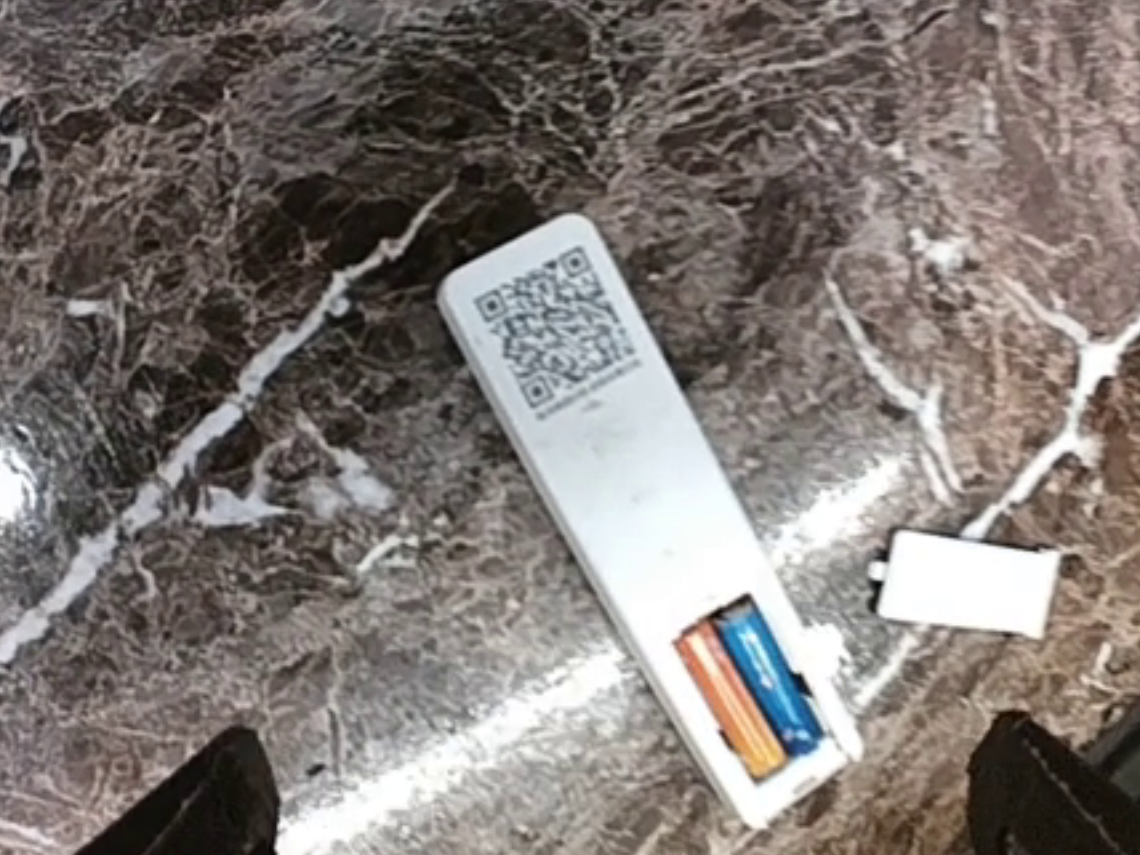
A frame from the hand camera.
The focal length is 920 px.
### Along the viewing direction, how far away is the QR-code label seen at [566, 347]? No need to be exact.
approx. 19 centimetres

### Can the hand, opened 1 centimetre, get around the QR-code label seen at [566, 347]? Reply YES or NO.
NO

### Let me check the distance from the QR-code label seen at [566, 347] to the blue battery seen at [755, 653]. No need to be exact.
approx. 8 centimetres

